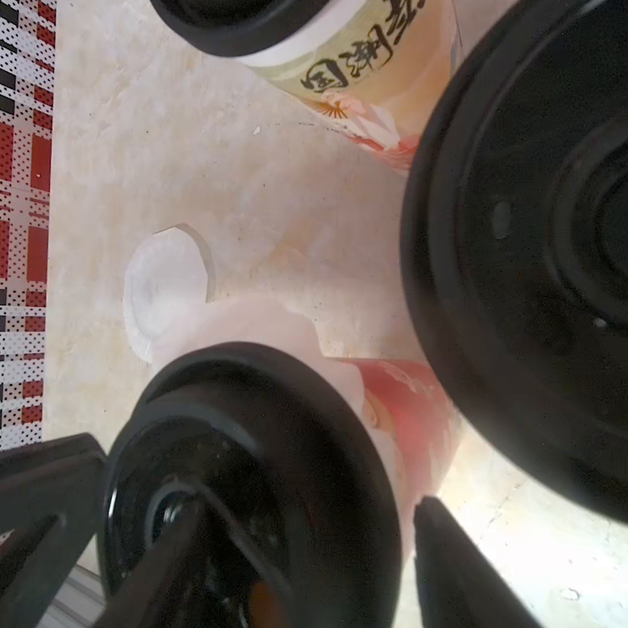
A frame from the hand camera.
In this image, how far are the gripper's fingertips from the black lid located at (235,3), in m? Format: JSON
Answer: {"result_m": 0.128}
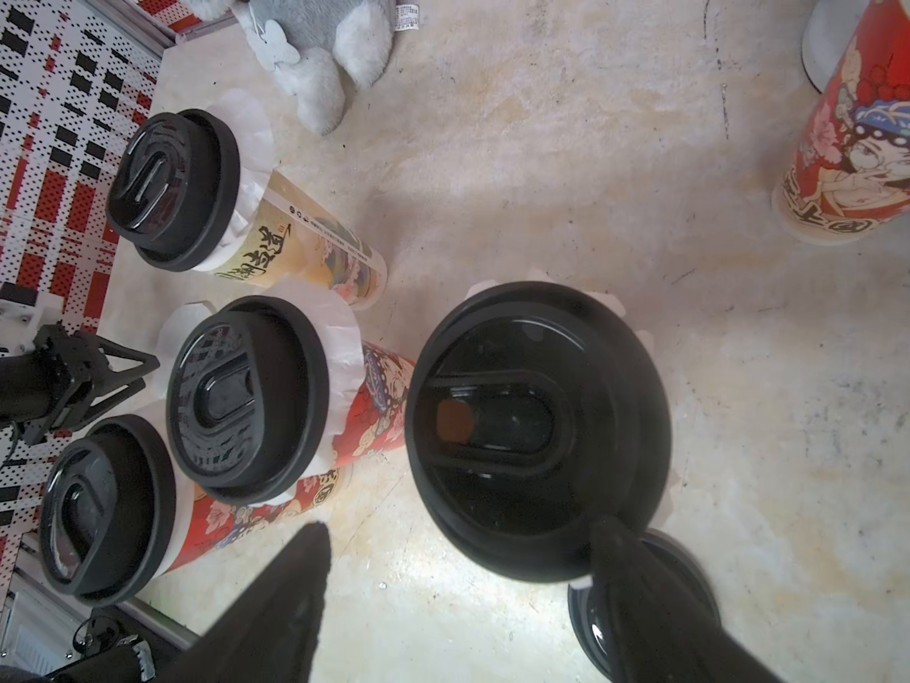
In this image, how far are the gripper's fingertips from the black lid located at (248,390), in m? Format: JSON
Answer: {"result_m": 0.119}
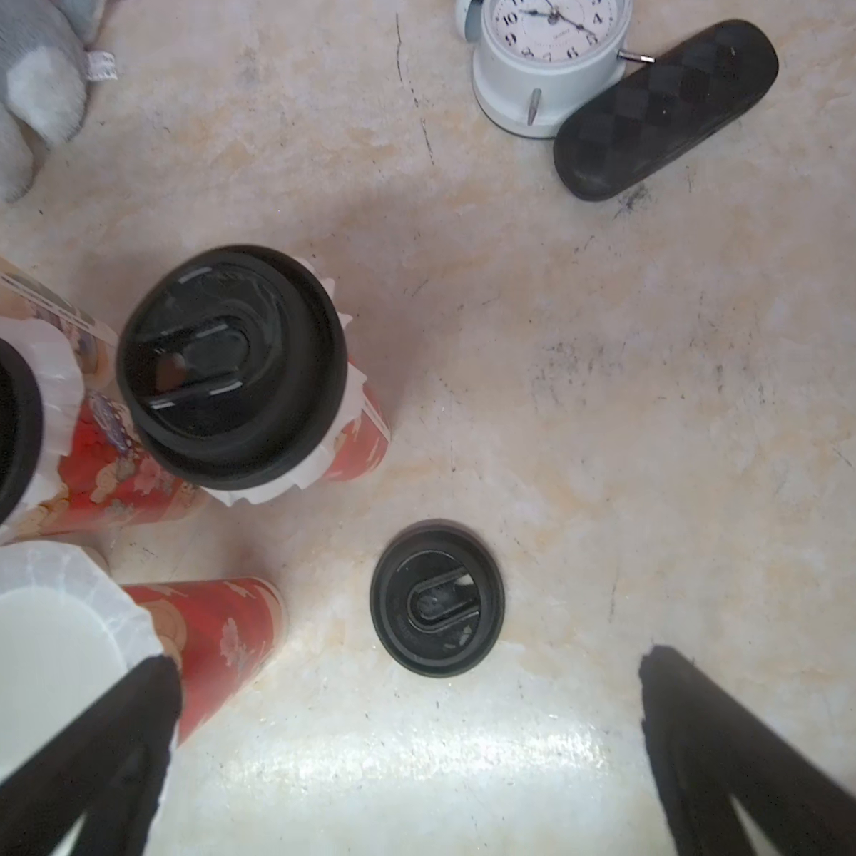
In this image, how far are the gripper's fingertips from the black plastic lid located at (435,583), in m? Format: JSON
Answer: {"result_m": 0.222}
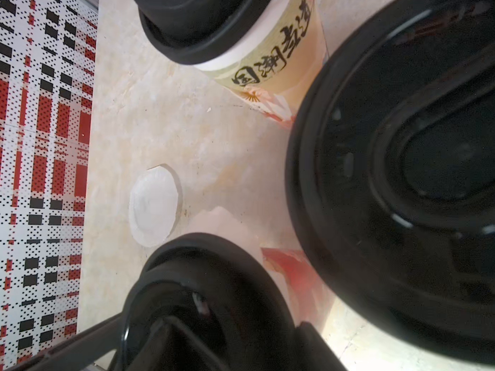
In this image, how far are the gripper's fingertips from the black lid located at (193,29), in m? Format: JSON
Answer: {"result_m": 0.128}
